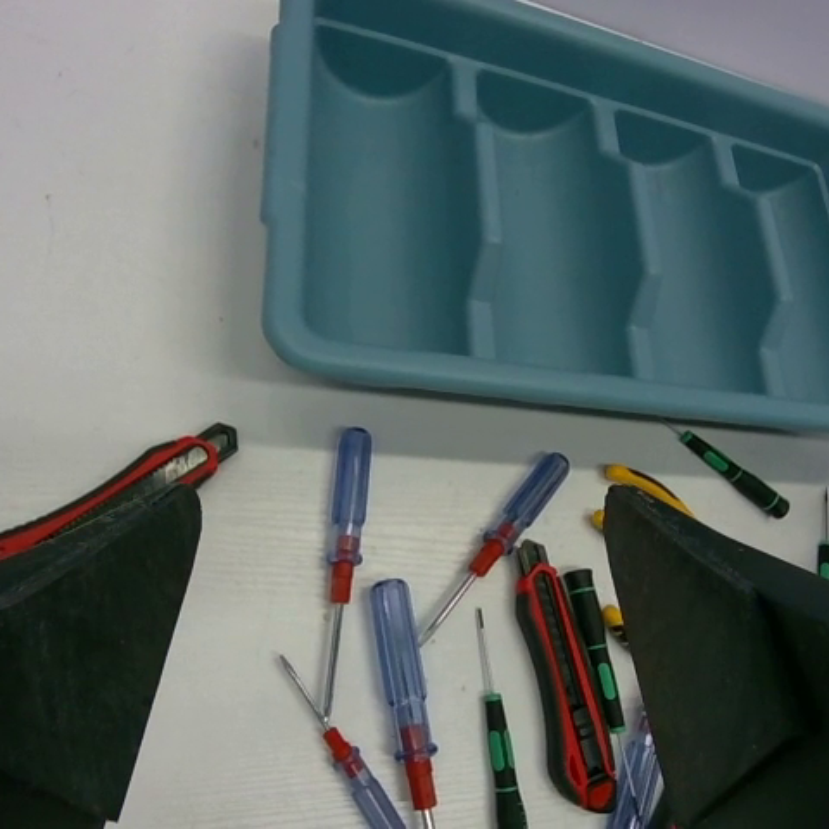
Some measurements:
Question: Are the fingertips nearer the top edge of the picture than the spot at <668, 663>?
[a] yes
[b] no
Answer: a

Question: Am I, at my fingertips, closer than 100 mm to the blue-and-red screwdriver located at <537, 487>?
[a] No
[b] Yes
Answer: a

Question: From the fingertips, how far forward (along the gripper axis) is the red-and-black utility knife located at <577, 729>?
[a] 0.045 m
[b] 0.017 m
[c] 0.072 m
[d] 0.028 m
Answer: d

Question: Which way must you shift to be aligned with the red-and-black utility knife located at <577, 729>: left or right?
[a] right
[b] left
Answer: a

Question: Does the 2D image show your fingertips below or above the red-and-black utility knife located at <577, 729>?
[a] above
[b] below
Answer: a

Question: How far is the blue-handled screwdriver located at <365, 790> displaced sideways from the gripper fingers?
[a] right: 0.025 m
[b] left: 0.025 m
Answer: b

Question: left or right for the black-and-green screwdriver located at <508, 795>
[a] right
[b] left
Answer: a

